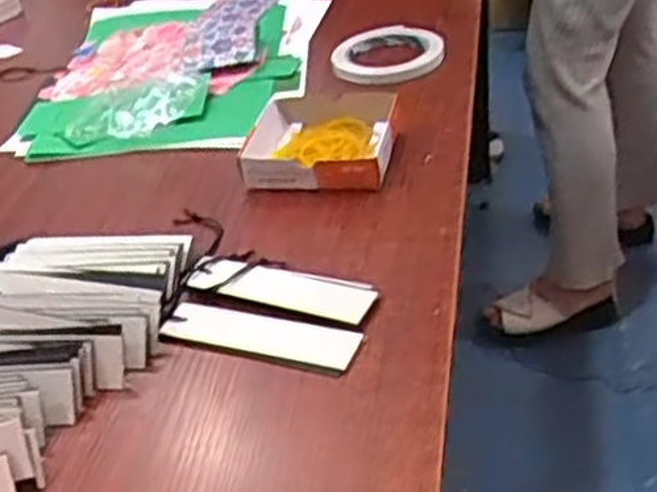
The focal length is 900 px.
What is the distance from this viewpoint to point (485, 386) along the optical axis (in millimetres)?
1534

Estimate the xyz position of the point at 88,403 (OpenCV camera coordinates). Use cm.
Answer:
(-14.1, 9.3, 52.0)

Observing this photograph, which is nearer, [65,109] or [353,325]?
[353,325]

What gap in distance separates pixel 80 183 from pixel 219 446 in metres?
0.384

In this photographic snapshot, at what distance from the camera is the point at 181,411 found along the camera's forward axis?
51.8 cm

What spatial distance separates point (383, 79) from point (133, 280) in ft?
1.190

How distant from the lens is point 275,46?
96.1 centimetres

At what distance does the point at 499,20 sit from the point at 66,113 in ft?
6.691

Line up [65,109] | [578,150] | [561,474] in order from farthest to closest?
[578,150] → [561,474] → [65,109]

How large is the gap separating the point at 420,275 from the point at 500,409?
0.953 meters

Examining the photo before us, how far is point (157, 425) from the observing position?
513mm

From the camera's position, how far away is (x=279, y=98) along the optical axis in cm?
76.8

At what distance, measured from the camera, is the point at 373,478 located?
460 mm

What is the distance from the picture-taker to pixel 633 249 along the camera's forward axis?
6.058 ft

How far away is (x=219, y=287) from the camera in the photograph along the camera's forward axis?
0.589 m

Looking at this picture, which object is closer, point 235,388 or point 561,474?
point 235,388

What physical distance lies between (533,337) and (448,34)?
0.865 meters

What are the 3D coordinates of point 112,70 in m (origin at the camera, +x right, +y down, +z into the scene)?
(-0.229, -0.187, 0.940)

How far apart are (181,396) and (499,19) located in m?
2.332

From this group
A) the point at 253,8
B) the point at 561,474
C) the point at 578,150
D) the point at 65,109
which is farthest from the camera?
the point at 578,150

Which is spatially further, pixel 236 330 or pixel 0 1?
pixel 0 1

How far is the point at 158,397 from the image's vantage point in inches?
20.87

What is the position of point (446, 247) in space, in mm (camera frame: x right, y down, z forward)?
(80, 1, 616)
